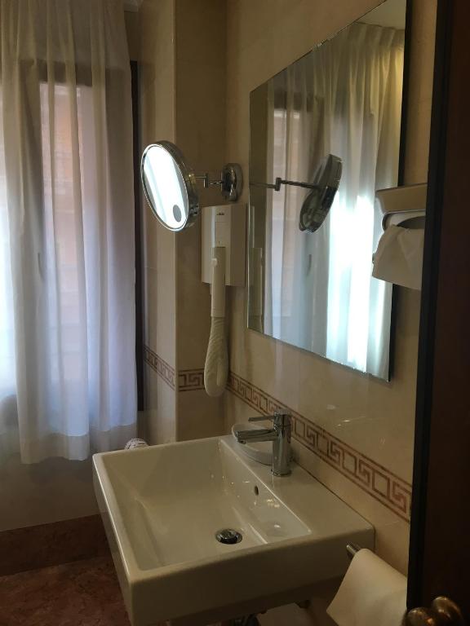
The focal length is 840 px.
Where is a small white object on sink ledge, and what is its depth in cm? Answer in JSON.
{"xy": [254, 447], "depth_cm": 157.7}
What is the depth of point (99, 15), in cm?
206.1
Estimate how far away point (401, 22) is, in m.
1.21
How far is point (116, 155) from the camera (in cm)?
214.6
